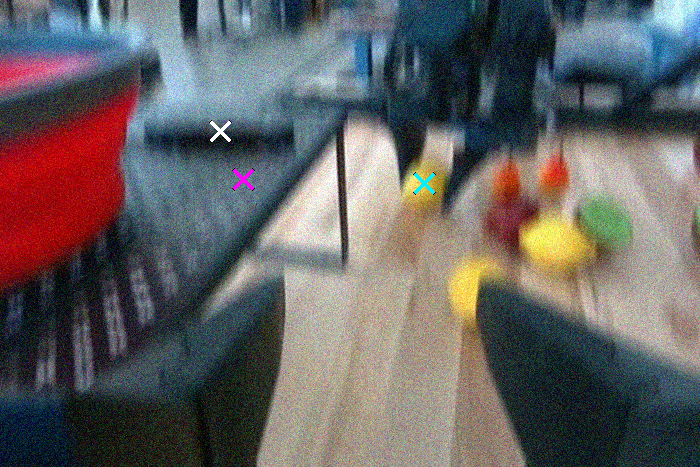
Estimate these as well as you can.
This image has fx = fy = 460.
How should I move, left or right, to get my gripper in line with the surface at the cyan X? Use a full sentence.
The lateral correction needed for the surface at the cyan X is to the right.

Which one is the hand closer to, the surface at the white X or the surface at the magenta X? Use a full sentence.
Of the surface at the white X and the surface at the magenta X, the manipulator's fingertips sit nearer to the surface at the magenta X.

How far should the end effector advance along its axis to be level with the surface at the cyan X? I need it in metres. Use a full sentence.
The approach-axis offset between the TCP and the surface at the cyan X is 0.376 metres.

